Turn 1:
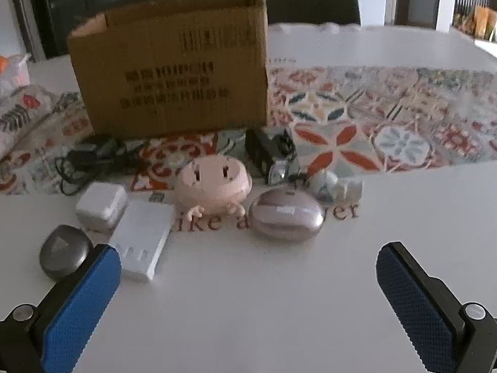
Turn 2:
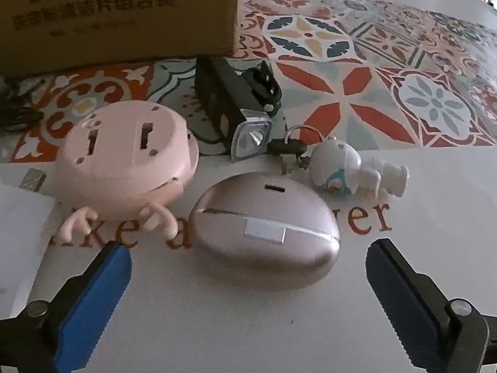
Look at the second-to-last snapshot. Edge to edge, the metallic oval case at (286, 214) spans 6 cm.
